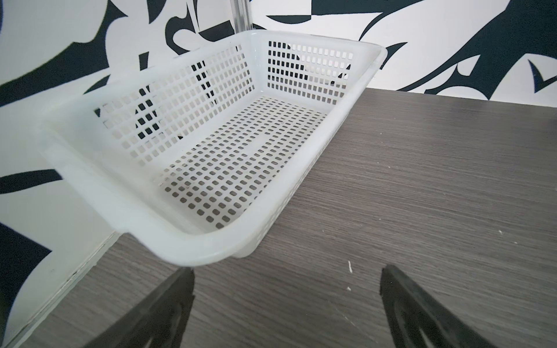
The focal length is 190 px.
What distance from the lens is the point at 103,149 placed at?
0.22 metres

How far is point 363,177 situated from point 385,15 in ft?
1.07

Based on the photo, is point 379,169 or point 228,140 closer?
point 379,169

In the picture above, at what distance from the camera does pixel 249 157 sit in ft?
0.95

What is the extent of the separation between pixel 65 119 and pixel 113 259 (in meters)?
0.14

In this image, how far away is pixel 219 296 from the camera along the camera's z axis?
17.2cm

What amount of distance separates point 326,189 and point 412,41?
359 mm

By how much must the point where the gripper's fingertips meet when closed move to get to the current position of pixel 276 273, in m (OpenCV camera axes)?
(-0.007, 0.042, 0.089)

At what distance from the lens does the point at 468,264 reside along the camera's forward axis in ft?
0.59

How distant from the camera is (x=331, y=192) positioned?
0.24m

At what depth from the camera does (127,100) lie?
0.23 m

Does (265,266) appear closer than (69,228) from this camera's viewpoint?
Yes

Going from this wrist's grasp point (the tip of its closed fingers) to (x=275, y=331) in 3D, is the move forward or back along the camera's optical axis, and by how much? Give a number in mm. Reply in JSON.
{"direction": "forward", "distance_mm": 60}

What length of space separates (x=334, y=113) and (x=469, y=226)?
0.19 metres

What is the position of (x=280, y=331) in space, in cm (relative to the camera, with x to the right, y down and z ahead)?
(-0.3, 12.1, 15.4)

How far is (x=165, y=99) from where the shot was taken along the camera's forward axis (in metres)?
0.27

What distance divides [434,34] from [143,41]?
49.9 centimetres

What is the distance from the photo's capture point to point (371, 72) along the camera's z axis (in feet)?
0.75

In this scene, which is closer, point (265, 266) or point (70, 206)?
point (265, 266)

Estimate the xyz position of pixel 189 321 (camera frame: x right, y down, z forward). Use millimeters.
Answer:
(-79, 119, 161)

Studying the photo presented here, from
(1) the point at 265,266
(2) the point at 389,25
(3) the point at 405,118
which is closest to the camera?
(1) the point at 265,266

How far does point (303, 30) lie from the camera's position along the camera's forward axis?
17.20 inches

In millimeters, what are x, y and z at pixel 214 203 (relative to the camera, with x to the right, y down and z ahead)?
(-86, 41, 237)

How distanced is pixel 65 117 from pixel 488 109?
621 mm

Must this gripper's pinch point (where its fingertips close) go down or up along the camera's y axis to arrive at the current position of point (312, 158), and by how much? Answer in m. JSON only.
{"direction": "up", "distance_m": 0.057}

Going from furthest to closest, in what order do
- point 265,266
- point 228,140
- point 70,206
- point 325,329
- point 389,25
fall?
point 389,25, point 228,140, point 70,206, point 265,266, point 325,329

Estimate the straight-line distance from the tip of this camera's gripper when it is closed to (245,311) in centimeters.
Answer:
9.9
